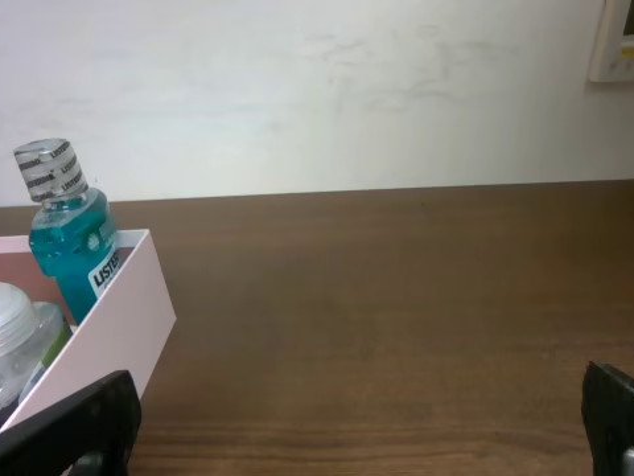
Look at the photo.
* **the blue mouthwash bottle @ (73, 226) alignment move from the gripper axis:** Left: 17.2 centimetres, down: 3.5 centimetres.
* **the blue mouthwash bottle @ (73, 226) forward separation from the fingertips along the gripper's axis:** 17.4 centimetres.
